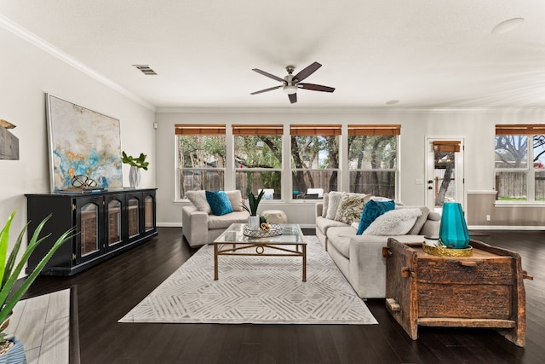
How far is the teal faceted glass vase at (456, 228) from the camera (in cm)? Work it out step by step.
Edges: (454, 201), (454, 248)
Physical size ≈ 32.3 cm
Size in pixels = 248 - 201 = 47 px
Focal length ≈ 270 px
Depth = focal length · physical size / size in pixels = 270 · 32.3 / 47 = 185.6 cm
